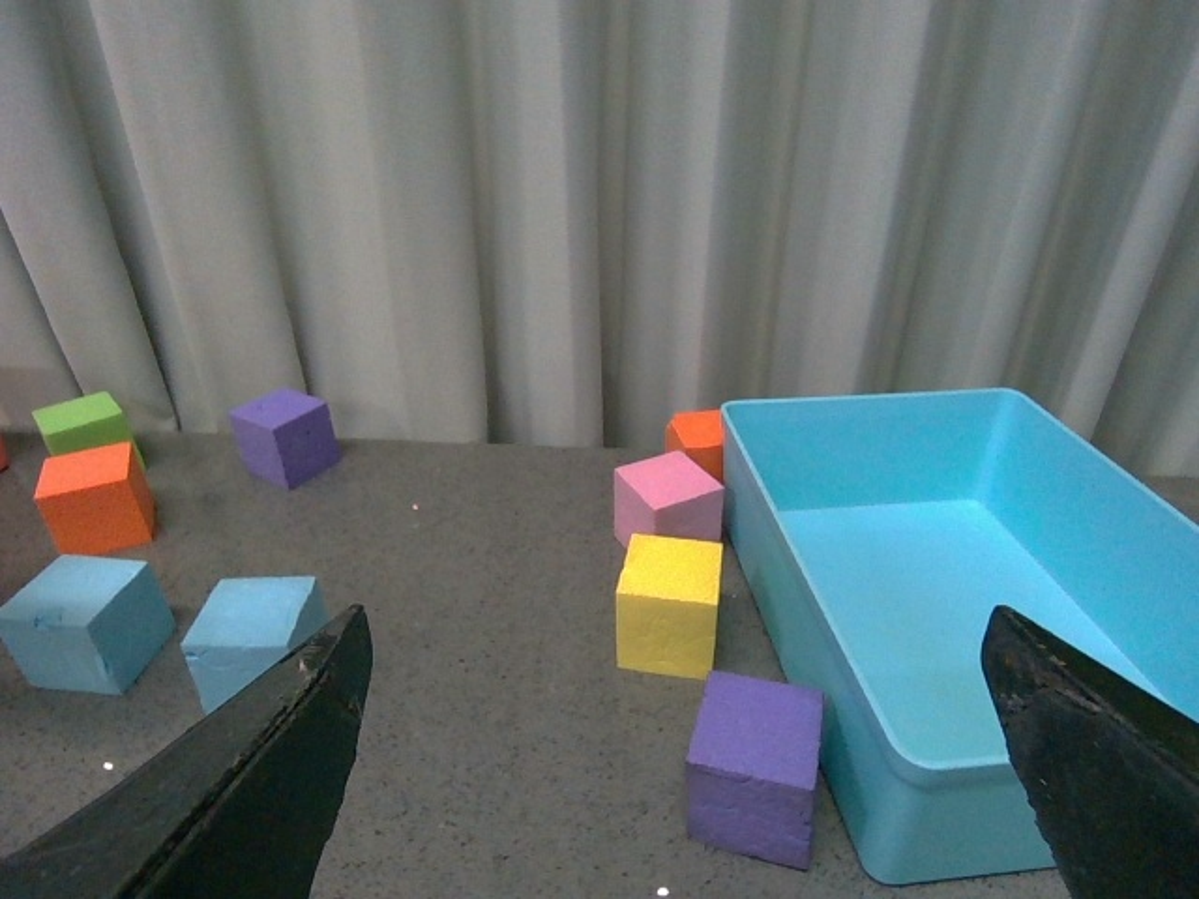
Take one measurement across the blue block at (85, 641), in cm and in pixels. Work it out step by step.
Real size ≈ 8.0 cm
Edge pixels: (81, 690), (92, 557)
Apparent size = √((92 - 81)² + (690 - 557)²) = 133 px
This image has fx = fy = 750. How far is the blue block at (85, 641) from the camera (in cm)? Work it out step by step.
Distance = focal length × real size / apparent size = 750 × 8.0 / 133 = 45.1 cm
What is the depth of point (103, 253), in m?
0.638
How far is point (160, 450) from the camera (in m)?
0.692
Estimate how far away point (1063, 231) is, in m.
0.613
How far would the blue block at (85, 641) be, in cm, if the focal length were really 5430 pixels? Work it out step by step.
Distance = focal length × real size / apparent size = 5430 × 8.0 / 133 = 326.6 cm
